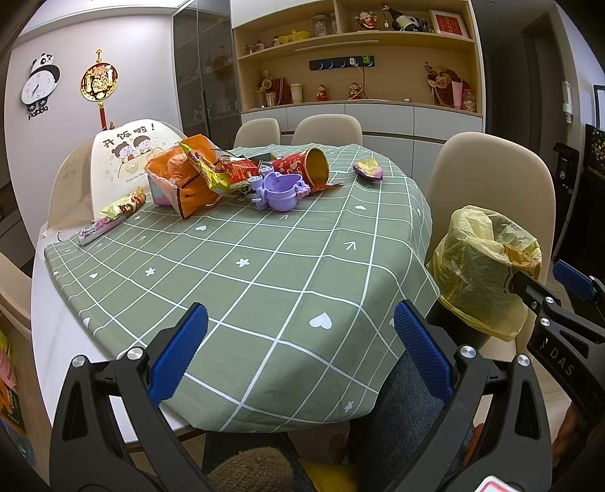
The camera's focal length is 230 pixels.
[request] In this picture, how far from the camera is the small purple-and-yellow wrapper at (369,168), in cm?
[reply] Approx. 41.4 cm
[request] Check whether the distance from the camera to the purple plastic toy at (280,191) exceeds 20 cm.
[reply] Yes
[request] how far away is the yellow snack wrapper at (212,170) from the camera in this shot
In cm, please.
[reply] Approx. 31.3 cm
